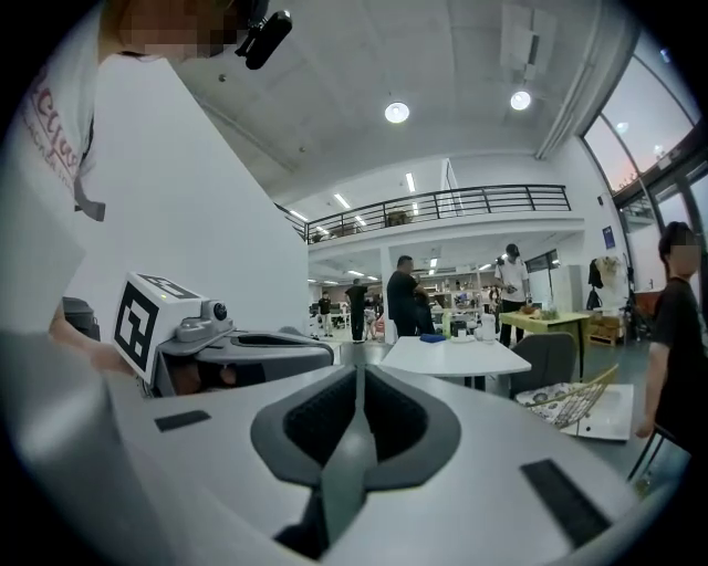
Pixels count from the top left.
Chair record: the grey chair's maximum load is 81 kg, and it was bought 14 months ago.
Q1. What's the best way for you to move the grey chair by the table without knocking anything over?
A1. Grip its backrest and slide it slowly.

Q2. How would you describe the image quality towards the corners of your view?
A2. The corners are black because the round fisheye view doesn't reach them.

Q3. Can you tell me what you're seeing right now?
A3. I see a large, bright indoor space with several people, tables and chairs, a railed upper level and tall windows, with gripper hardware in the foreground.

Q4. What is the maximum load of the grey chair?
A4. 81 kg

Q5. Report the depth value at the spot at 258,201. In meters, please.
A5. About 1.77 meters from the camera.

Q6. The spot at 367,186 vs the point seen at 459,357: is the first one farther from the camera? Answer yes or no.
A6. Yes

